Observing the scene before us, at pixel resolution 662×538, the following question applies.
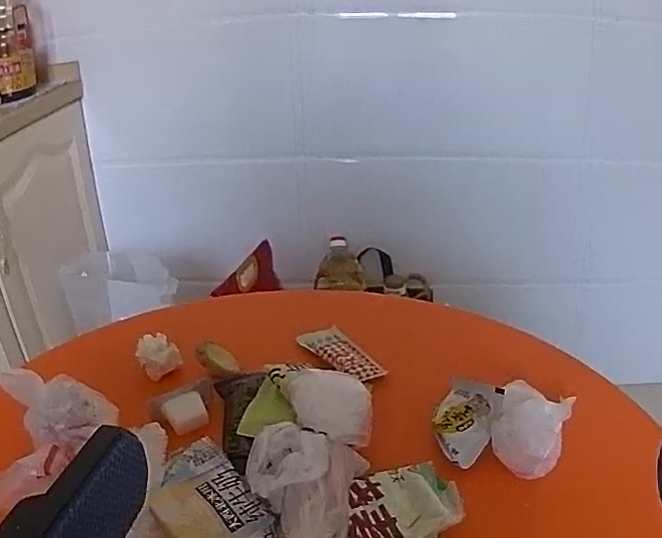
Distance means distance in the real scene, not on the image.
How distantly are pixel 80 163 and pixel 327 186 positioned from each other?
21.52 inches

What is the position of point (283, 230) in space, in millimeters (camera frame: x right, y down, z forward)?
(-102, -82, 1338)

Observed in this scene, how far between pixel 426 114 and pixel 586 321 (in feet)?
2.028

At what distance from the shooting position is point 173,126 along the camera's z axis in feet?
4.124

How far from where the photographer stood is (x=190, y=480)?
33.3 cm

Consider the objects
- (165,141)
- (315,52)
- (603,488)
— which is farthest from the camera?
(165,141)

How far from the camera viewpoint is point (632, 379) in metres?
1.426

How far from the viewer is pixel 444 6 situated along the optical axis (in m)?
1.079

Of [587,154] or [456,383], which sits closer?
[456,383]

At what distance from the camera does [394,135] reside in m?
1.211

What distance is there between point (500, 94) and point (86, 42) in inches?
34.19

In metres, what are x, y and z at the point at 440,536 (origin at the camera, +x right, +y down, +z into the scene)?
(0.059, 0.153, 0.327)

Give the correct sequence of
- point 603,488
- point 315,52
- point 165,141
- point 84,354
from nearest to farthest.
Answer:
1. point 603,488
2. point 84,354
3. point 315,52
4. point 165,141

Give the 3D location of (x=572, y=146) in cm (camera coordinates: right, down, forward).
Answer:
(48.5, -24.8, 117.0)

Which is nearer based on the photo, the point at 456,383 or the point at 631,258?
the point at 456,383

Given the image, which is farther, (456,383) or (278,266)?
(278,266)

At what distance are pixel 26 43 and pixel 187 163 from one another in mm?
448

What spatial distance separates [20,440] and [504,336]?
0.387 metres

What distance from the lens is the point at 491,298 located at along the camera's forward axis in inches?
53.48

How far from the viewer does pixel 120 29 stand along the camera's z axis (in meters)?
1.170

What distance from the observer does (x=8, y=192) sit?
3.388ft

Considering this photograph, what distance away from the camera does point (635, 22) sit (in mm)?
1032

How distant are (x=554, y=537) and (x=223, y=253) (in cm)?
114.5
